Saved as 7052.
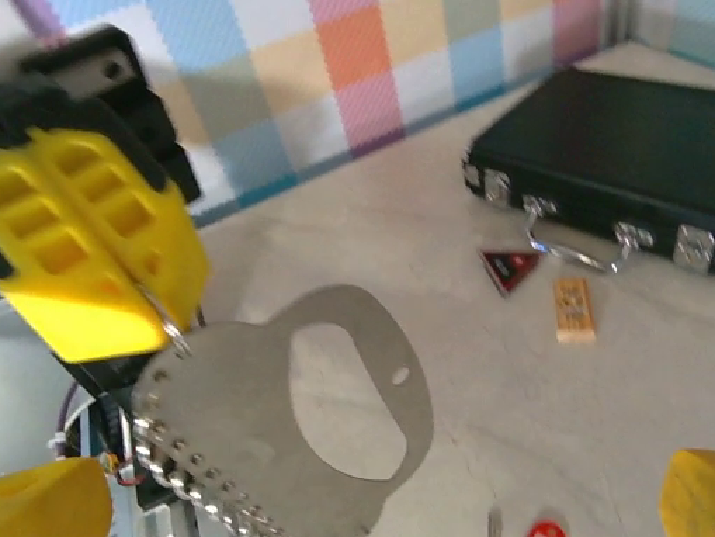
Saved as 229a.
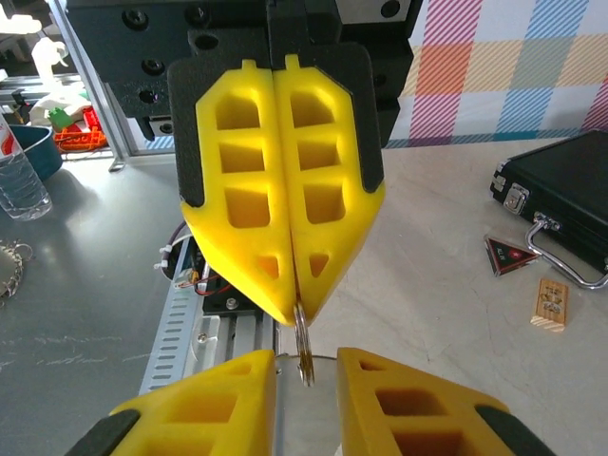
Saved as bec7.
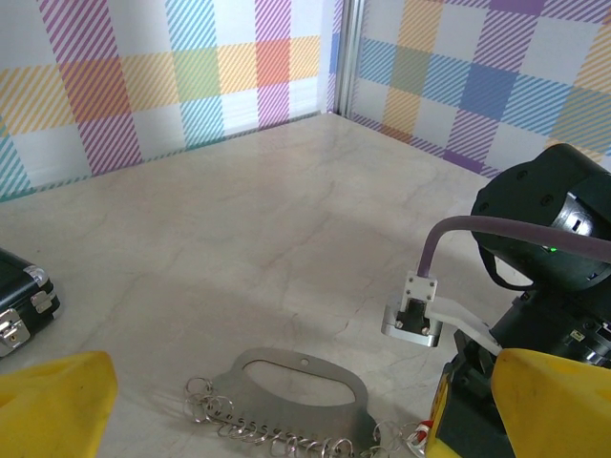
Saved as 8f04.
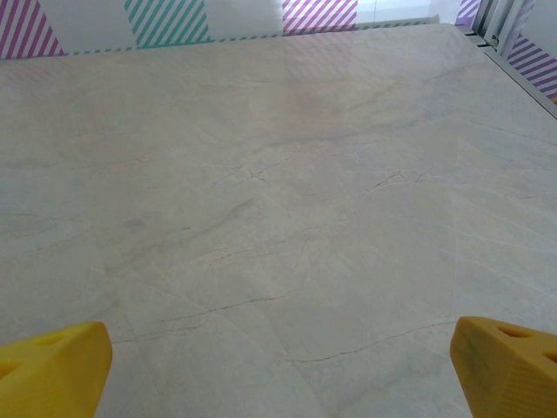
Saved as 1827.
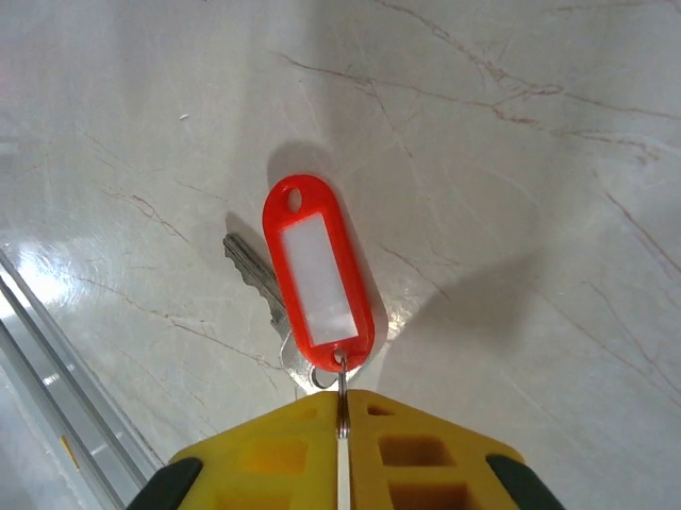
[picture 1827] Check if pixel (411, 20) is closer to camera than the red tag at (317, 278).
Yes
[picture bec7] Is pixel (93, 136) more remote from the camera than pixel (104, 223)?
Yes
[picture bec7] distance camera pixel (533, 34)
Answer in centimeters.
Approx. 61.9 cm
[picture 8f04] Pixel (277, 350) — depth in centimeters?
Approx. 16.0 cm
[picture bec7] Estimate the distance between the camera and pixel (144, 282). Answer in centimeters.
Approx. 42.2 cm
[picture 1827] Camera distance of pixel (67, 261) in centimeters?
Approx. 18.1 cm
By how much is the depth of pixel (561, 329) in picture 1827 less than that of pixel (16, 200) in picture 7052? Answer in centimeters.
6.9 cm
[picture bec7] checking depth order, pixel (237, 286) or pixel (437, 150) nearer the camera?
Pixel (237, 286)
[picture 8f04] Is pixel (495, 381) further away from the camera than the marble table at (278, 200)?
No
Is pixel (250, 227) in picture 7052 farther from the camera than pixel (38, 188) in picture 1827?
Yes
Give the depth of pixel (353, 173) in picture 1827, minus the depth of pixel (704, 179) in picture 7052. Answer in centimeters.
-36.4 cm
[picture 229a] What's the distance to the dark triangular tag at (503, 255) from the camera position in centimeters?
Approx. 46.4 cm
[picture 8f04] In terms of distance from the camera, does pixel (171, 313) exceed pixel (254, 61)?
No
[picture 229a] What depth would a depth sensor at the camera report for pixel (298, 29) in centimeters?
Approx. 9.5 cm
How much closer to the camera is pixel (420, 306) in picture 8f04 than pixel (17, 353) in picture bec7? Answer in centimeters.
17.1 cm
